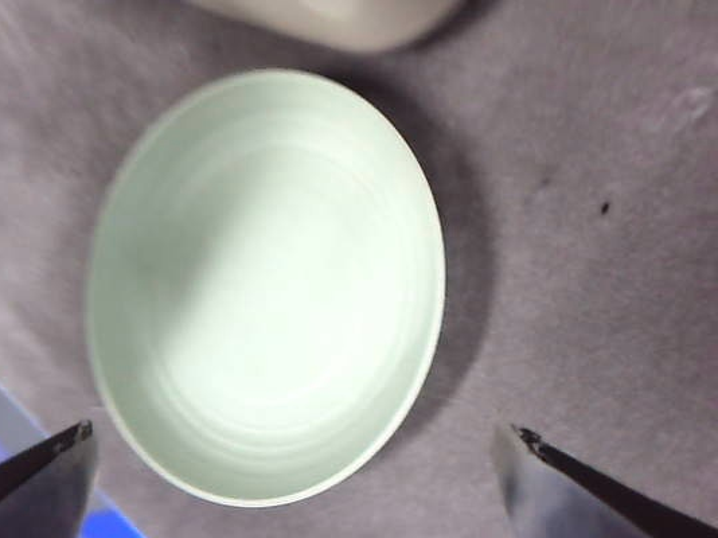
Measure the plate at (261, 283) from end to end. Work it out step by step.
Physical span ≈ 19.5 cm
Endpoints: (231, 505), (300, 72)
Apparent span = √((300 - 231)² + (505 - 72)²) = 438 px
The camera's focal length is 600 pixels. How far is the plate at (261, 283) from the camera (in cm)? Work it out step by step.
Distance = focal length · physical span / apparent span = 600 · 19.5 / 438 = 26.7 cm
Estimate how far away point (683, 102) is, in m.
0.213
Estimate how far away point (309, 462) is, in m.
0.266
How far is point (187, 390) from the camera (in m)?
0.316
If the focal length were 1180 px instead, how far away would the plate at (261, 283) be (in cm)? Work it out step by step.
Distance = focal length · physical span / apparent span = 1180 · 19.5 / 438 = 52.5 cm
